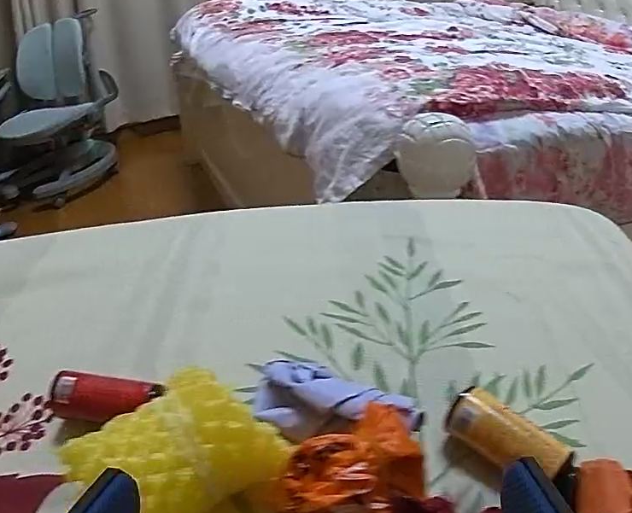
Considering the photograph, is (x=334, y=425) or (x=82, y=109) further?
(x=82, y=109)

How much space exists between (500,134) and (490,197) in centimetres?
8.7

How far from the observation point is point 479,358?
0.821 ft

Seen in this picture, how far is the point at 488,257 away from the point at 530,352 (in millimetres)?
93

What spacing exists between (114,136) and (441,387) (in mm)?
2864

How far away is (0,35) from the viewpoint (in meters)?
2.220

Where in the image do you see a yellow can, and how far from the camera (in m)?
[507,432], 0.182 m

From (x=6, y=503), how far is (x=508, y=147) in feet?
2.152

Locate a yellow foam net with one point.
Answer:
(174,451)

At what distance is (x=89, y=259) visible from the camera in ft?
1.168

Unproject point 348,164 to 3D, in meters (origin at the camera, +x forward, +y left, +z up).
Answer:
(0.652, -0.041, 0.116)

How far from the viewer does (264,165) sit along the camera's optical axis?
1114 mm

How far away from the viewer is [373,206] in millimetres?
397

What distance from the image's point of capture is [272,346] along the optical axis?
264 mm

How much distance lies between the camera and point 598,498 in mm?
147

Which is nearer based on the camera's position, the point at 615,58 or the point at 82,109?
the point at 615,58

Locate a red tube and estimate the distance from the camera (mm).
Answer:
(102, 395), 208 mm

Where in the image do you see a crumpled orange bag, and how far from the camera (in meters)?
(354,485), 0.150 meters

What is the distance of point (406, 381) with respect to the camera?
0.238m

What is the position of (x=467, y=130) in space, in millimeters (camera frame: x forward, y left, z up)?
(563, -169, 146)

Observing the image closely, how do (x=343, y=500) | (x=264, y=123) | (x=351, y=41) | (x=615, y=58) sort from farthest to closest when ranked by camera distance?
1. (x=615, y=58)
2. (x=351, y=41)
3. (x=264, y=123)
4. (x=343, y=500)

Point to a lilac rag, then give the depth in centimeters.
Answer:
[311,399], 20.6 centimeters
